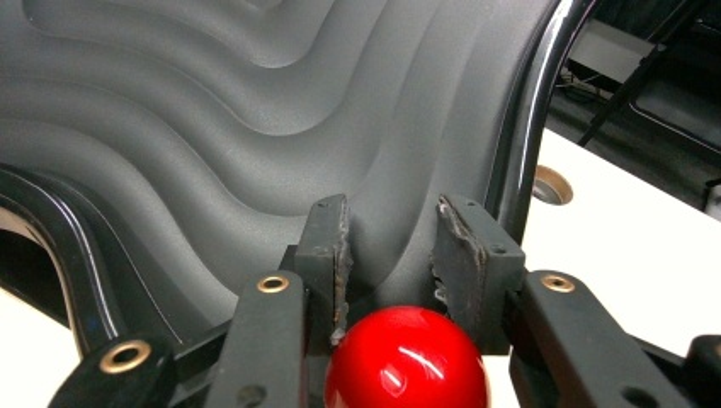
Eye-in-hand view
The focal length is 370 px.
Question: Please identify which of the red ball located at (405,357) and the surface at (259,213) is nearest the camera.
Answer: red ball located at (405,357)

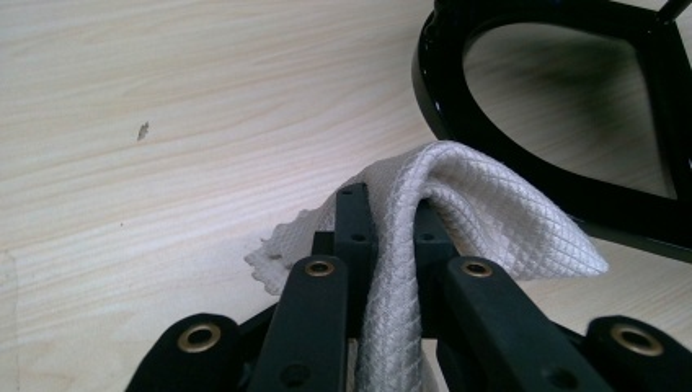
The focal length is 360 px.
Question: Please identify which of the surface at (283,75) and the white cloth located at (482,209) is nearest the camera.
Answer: white cloth located at (482,209)

